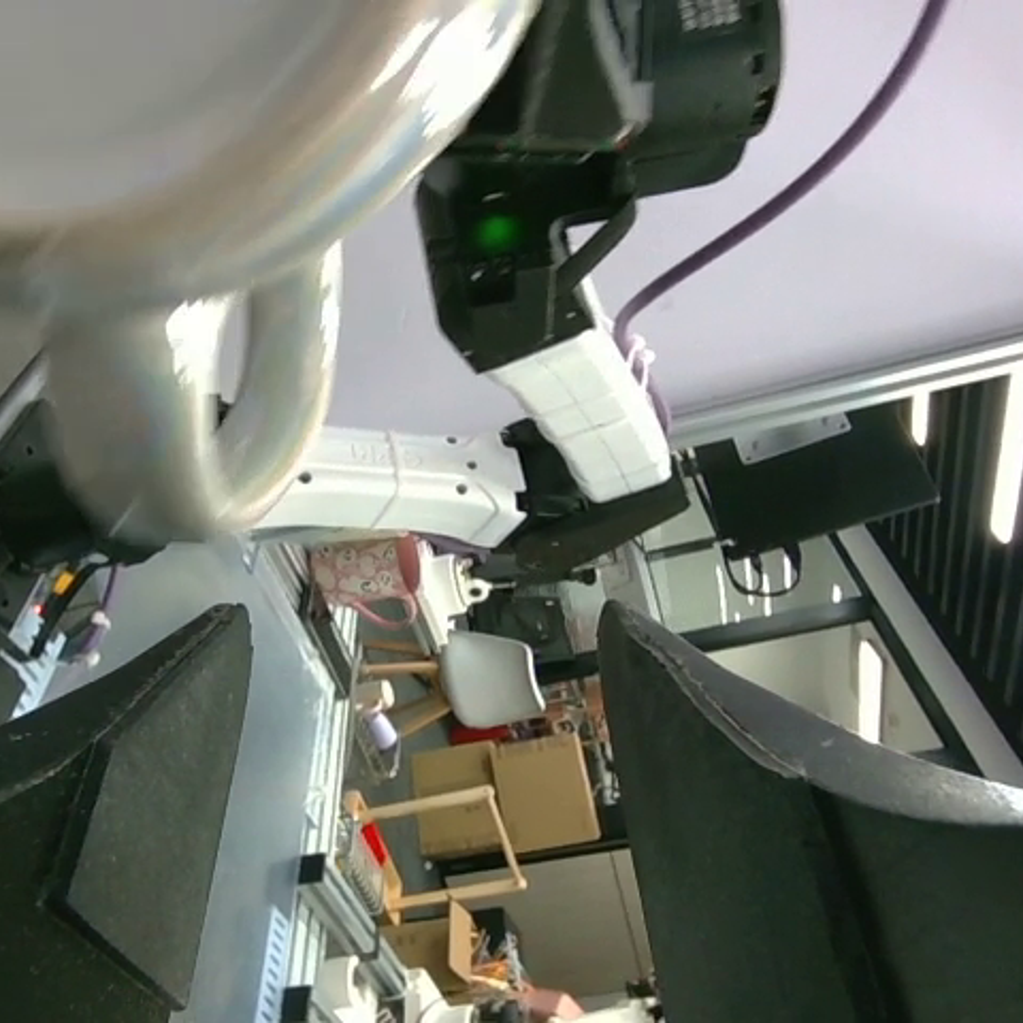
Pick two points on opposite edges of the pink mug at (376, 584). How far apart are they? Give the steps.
True span ~ 12.3 cm
Edge pixels: (320, 590), (417, 580)
Apparent span = sqrt((417 - 320)**2 + (590 - 580)**2) = 98 px
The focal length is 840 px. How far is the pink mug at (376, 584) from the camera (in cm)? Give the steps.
Depth = focal length * true span / apparent span = 840 * 12.3 / 98 = 105.4 cm
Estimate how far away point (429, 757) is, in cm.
415.0
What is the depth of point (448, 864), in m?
4.174
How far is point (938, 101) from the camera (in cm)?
63.4
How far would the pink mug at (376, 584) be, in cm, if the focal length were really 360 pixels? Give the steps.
Depth = focal length * true span / apparent span = 360 * 12.3 / 98 = 45.2 cm
